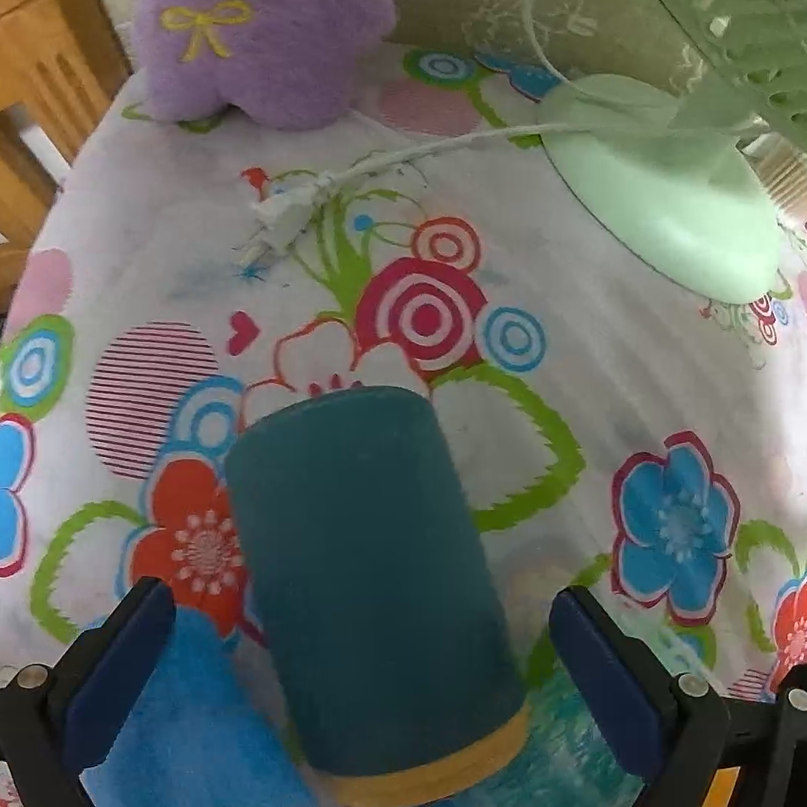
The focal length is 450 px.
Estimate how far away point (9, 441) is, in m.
0.162
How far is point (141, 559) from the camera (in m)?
0.154
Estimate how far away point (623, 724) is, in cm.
6.7
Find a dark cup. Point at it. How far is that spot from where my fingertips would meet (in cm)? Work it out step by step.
Where the fingertips would meet: pixel (358, 569), depth ~ 13.1 cm
Dark cup: pixel (367, 587), depth ~ 10.2 cm
Forward = object depth - fingertip depth = 10.2 - 13.1 = -2.9 cm
Right of the fingertips ~ 0.2 cm
Down from the fingertips ~ -0.3 cm
Straight-line distance = sqrt(forward**2 + right**2 + down**2) = sqrt((-2.9)**2 + 0.2**2 + (-0.3)**2) = 2.9 cm
